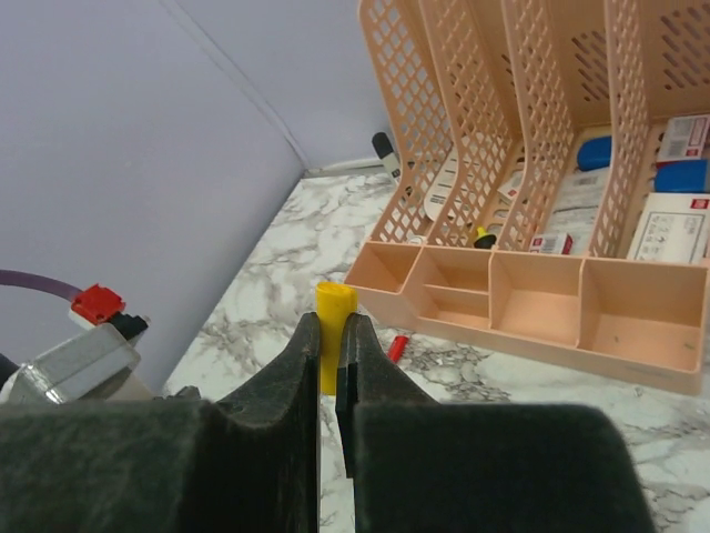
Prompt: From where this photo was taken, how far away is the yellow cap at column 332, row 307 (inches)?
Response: 5.5

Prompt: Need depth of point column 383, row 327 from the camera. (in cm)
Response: 54.4

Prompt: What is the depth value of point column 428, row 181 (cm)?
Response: 59.8

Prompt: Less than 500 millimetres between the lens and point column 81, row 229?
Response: nope

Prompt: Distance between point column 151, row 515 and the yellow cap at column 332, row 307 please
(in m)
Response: 0.110

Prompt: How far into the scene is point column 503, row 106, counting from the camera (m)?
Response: 0.568

